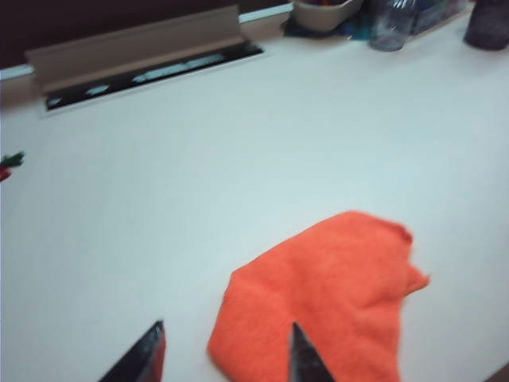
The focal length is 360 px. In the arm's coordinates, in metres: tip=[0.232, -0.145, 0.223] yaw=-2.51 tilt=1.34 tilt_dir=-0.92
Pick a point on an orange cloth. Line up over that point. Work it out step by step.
Orange cloth: at (334, 302)
Where the gripper would land: below the picture
Gap right in the picture ~ 0.054 m
Gap up in the picture ~ 0.111 m
Picture right, in the arm's axes = (cos(yaw), sin(yaw)) = (cos(-2.51), sin(-2.51)) = (-0.807, -0.590)
Picture up, in the arm's axes = (-sin(yaw), cos(yaw)) = (0.590, -0.807)
Move = gap right * picture right + gap up * picture up = 0.054 * (-0.807, -0.590) + 0.111 * (0.590, -0.807) = (0.022, -0.121) m
New position = tip + move = (0.232, -0.145) + (0.022, -0.121) = (0.254, -0.266) m
Length of the move = sqrt(0.022**2 + (-0.121)**2) = 0.123 m
Already lined up (within 0.02 m)? 0.123 >= 0.02, so no
